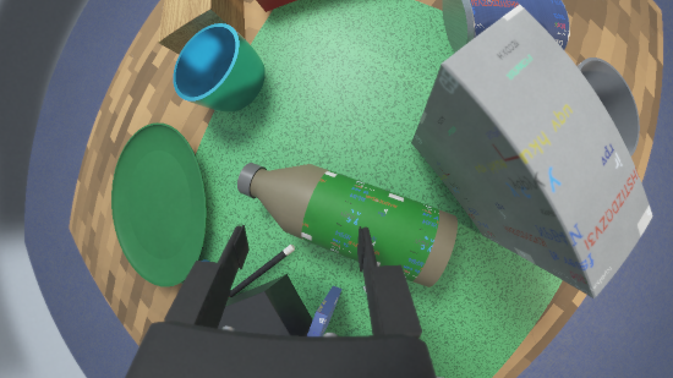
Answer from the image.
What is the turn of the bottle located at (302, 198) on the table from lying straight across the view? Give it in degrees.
19
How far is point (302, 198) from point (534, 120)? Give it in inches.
6.0
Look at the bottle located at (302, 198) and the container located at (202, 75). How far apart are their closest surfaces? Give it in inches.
2.7
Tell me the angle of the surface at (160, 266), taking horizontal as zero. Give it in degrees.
14
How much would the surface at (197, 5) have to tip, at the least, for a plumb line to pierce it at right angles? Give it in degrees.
0
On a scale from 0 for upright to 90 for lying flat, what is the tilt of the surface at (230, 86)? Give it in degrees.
0
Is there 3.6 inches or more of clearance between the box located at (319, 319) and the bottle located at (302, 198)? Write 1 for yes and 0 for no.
0
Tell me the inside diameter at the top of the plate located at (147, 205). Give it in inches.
8.4
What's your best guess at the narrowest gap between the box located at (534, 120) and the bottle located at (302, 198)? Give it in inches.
0.6
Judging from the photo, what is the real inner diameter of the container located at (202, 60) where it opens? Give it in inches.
3.0
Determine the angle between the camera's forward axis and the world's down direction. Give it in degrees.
12
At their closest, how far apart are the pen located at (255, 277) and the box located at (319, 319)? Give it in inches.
2.0
